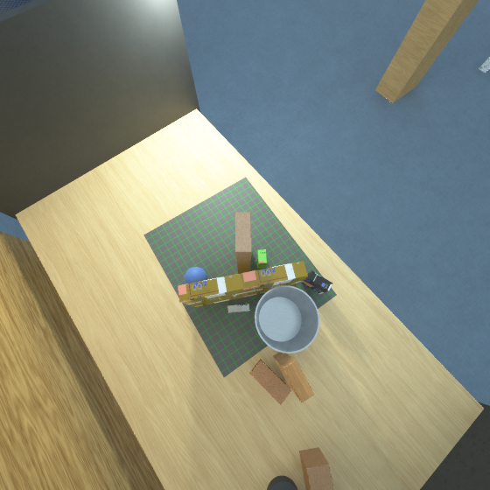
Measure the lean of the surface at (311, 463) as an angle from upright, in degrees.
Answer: 1 deg
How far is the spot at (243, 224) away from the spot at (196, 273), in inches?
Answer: 7.6 inches
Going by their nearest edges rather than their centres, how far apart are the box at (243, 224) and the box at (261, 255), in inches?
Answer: 0.8 inches
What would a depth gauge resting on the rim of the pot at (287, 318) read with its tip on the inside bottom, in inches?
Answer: 4.0 inches
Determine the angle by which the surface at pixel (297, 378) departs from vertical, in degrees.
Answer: 90 deg
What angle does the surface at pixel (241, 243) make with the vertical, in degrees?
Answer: 90 deg
